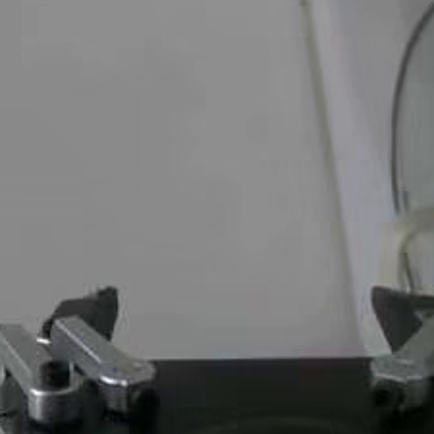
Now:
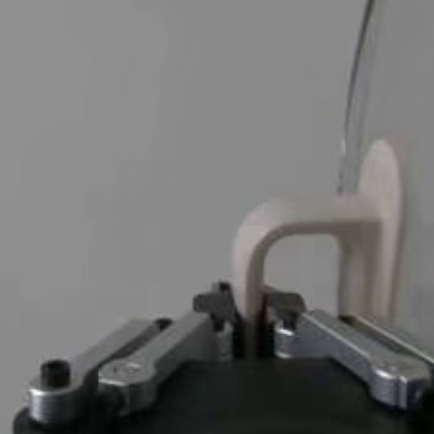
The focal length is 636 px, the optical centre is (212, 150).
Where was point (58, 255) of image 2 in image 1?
out of view
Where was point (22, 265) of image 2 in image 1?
out of view
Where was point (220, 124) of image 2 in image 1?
out of view
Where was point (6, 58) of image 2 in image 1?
out of view
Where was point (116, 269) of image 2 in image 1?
out of view
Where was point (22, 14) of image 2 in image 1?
out of view
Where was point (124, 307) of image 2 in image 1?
out of view
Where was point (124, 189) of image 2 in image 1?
out of view
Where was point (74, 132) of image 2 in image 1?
out of view
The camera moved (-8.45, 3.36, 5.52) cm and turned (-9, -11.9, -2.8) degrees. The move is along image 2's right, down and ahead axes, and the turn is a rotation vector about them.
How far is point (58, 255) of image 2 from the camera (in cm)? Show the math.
In image 1: out of view, so can't triangulate
Depth: about 62.5 cm
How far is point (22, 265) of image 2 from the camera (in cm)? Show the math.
In image 1: out of view, so can't triangulate
Depth: about 63.3 cm
